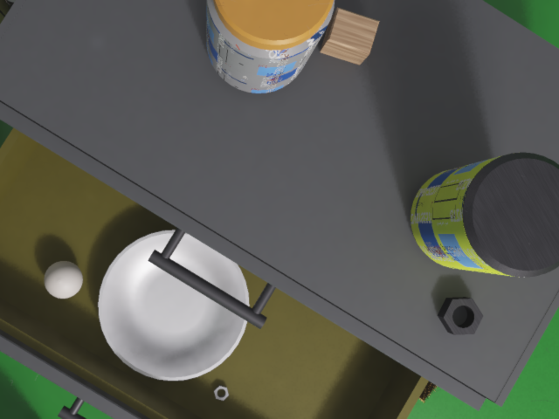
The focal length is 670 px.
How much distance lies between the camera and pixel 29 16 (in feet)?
1.579

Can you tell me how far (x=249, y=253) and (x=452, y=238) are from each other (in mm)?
151

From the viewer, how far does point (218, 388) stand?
65.9 centimetres

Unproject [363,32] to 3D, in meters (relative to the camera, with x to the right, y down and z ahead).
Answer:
(0.059, -0.124, 0.474)

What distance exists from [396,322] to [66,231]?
0.339m

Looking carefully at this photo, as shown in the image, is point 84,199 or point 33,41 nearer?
point 33,41

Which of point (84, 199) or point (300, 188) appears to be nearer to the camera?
point (300, 188)

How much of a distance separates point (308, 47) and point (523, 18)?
41.8 cm

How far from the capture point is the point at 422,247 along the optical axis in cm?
49.6

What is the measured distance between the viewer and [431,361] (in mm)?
505

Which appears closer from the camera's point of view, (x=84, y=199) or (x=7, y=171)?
(x=7, y=171)

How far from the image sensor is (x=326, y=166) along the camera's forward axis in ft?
1.644

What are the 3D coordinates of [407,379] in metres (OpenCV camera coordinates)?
(0.121, 0.161, 0.647)

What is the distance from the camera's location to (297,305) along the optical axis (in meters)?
0.678

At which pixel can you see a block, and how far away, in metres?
(349, 36), 0.473 metres

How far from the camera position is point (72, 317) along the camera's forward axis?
65.3cm

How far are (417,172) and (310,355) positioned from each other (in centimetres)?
25.3

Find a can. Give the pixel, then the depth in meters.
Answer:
[500, 216], 0.400 meters

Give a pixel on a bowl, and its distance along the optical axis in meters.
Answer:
[169, 310], 0.659 meters

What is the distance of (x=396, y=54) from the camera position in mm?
510
